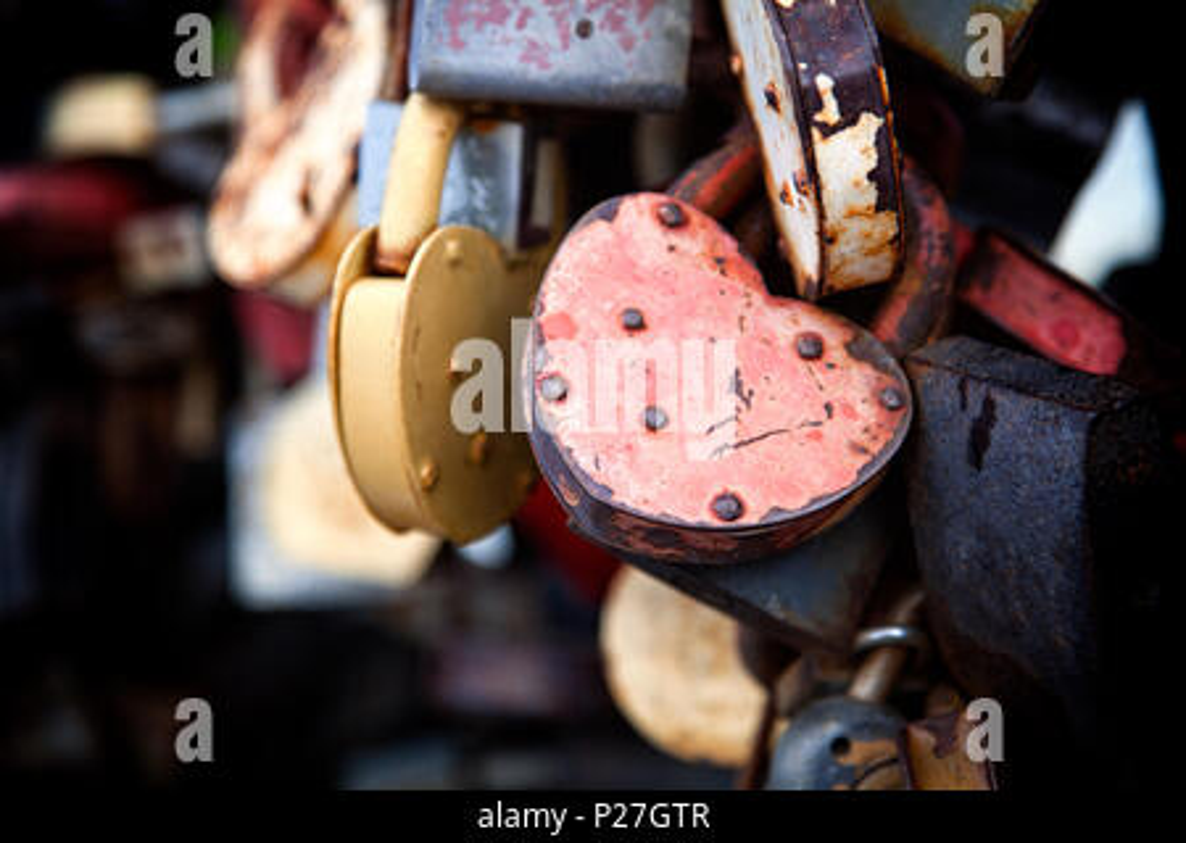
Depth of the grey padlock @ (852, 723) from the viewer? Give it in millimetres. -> 301 mm
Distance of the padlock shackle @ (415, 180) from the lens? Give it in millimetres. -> 305 mm
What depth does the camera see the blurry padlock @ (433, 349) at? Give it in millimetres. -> 302 mm
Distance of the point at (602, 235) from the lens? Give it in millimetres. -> 281 mm
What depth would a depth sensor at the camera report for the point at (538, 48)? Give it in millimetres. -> 301 mm
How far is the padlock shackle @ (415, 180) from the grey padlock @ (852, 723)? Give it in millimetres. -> 148 mm
